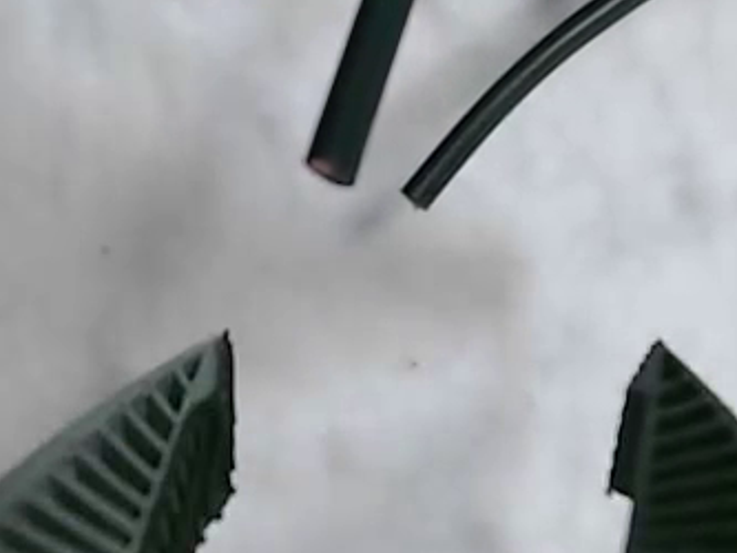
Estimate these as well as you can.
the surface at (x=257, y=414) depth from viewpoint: 15.0 cm
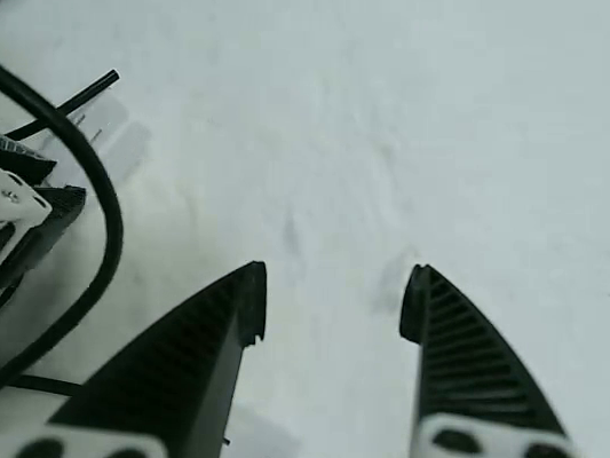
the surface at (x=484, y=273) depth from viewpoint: 22.5 cm
